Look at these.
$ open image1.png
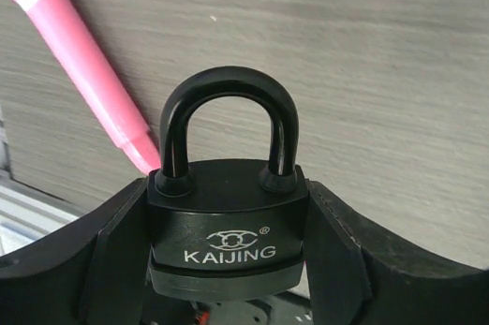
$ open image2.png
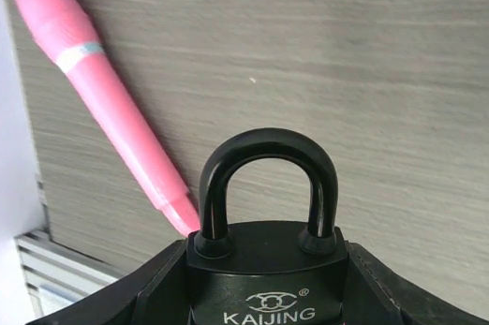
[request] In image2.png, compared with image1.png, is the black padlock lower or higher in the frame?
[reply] lower
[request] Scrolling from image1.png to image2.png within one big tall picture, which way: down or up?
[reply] up
